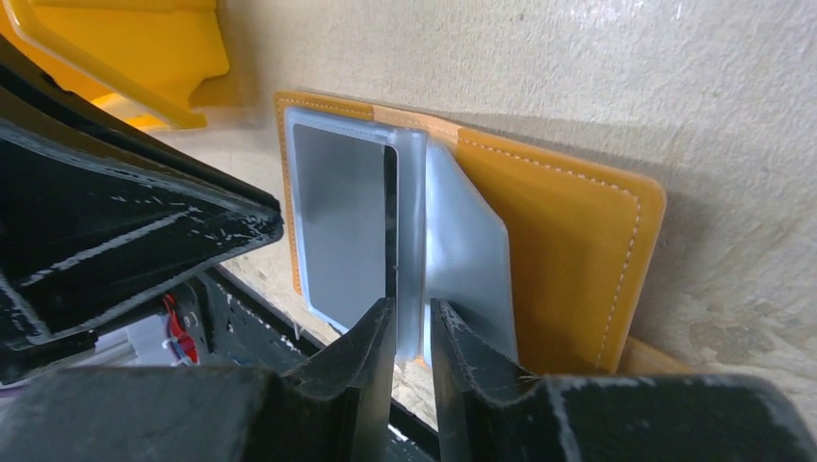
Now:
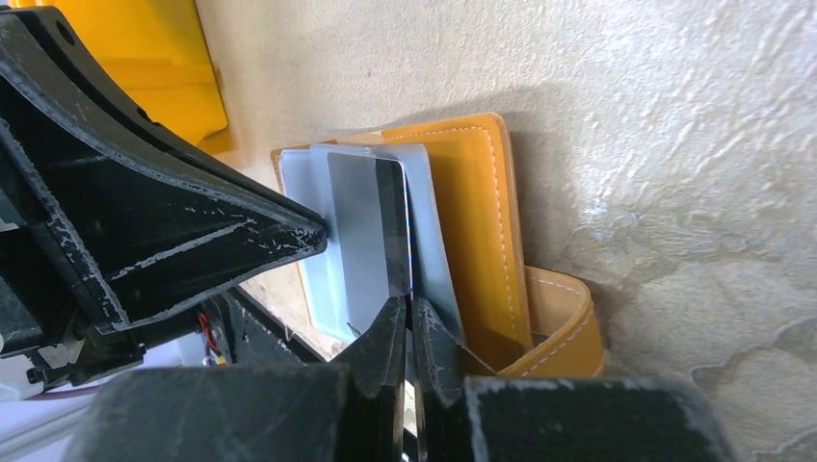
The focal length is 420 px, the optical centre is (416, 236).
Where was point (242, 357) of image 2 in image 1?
[222, 347]
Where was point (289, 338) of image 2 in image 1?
[298, 336]
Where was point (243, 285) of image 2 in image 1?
[230, 267]
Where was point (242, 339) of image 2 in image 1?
[225, 328]
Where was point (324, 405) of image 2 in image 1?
on the gripper
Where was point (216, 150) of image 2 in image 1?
[206, 102]
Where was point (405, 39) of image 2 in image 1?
out of view
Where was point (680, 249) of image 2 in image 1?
out of view
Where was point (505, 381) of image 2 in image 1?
on the gripper
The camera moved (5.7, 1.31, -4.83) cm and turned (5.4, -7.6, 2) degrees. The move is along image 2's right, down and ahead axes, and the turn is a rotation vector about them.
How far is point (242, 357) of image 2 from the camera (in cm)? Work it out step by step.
Same point in image 1: (222, 347)
Lens distortion: small
With the camera's turn undone = (222, 347) rotated by (-5.4, 7.6, -2) degrees = (286, 390)
Disparity in x = 286 - 242 = 44 px
Pixels from centre = 286 - 416 = -130 px
Depth = (focal length * move right - pixels from centre * move ahead) / disparity = (420 * 5.7 - (-130) * (-4.83)) / 44 = (2394 - 627.9) / 44 = 1766.1 / 44 = 40.1 cm
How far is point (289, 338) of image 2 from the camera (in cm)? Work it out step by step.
Same point in image 1: (298, 336)
Lens distortion: small
With the camera's turn undone = (298, 336) rotated by (-5.4, 7.6, -2) degrees = (358, 379)
Disparity in x = 358 - 289 = 69 px
Pixels from centre = 358 - 416 = -58 px
Depth = (focal length * move right - pixels from centre * move ahead) / disparity = (420 * 5.7 - (-58) * (-4.83)) / 69 = (2394 - 280.14) / 69 = 2113.86 / 69 = 30.6 cm
